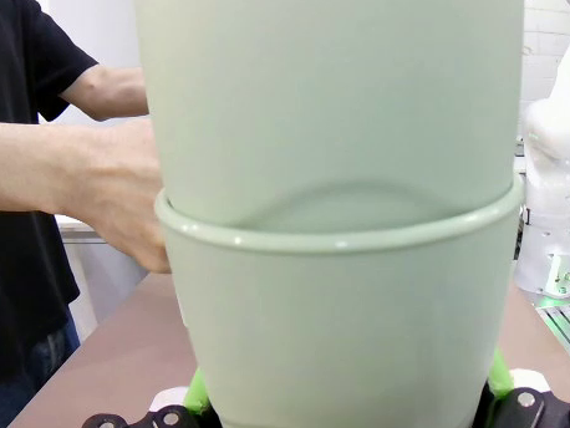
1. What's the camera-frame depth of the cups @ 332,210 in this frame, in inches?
Approximately 2.5 in.
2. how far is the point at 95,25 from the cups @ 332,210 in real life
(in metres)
Approximately 2.448 m.
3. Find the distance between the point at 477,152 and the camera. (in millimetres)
Approximately 66 mm.
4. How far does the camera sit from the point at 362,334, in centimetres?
Approximately 6.9 cm.
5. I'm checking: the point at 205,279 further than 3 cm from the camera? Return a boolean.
True
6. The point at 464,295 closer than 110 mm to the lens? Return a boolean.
True
